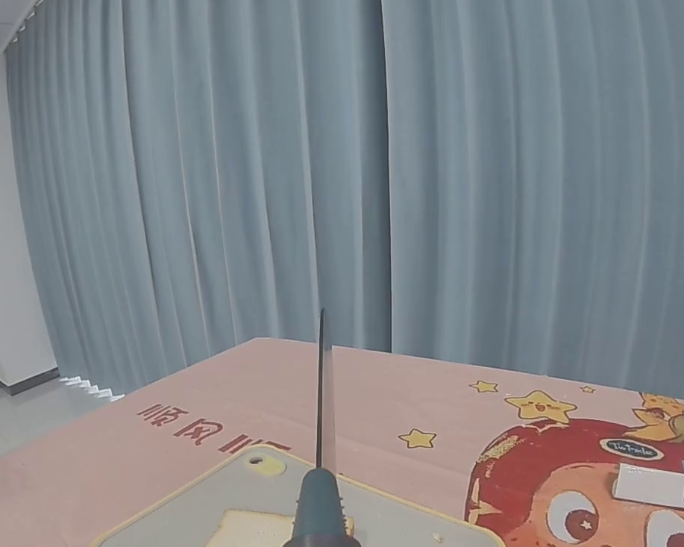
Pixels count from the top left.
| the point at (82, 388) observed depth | 253.3 centimeters |
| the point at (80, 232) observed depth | 208.4 centimeters |
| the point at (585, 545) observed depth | 19.5 centimeters |
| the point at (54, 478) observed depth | 29.5 centimeters |
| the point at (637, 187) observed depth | 78.8 centimeters |
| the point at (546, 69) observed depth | 85.8 centimeters |
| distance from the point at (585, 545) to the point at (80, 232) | 259.5 centimeters |
